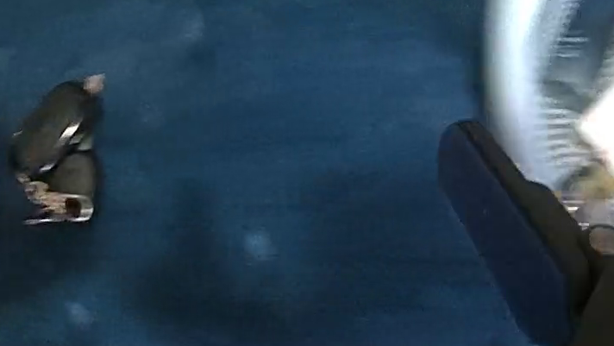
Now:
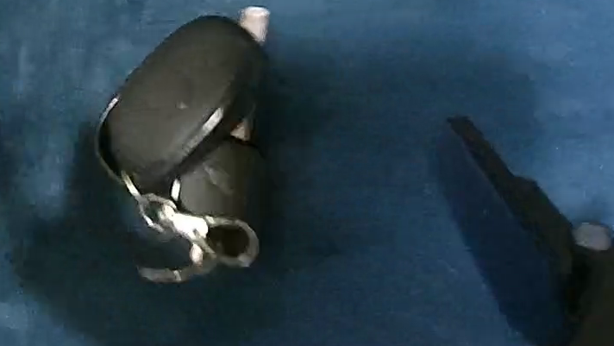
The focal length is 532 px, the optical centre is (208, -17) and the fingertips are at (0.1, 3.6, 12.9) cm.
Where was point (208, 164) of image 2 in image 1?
[66, 164]
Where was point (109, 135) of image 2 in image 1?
[14, 151]
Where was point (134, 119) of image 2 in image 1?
[26, 141]
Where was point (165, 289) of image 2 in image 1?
[39, 237]
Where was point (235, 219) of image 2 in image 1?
[80, 194]
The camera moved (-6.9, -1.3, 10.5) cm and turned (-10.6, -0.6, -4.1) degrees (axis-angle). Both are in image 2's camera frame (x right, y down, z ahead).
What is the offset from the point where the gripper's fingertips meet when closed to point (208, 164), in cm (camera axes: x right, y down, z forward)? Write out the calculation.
Match in image 1: (66, 164)
Lens distortion: too large to triangulate
Estimated depth ~ 13.7 cm
Right of the camera ~ 0.0 cm
Down from the camera ~ 4.9 cm
From the fingertips = (right, down, depth) - fingertips = (0.0, 4.9, 13.7) - (0.1, 3.6, 12.9) = (-0.1, 1.3, 0.8) cm
Between the fingers? maybe
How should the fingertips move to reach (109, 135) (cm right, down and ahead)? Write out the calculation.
Match in image 1: (14, 151)
Lens distortion: too large to triangulate
Estimated depth ~ 14.6 cm
Right of the camera ~ -2.8 cm
Down from the camera ~ 4.3 cm
From the fingertips = (right, down, depth) - fingertips = (-2.8, 4.3, 14.6) - (0.1, 3.6, 12.9) = (-2.9, 0.7, 1.7) cm
Between the fingers? maybe
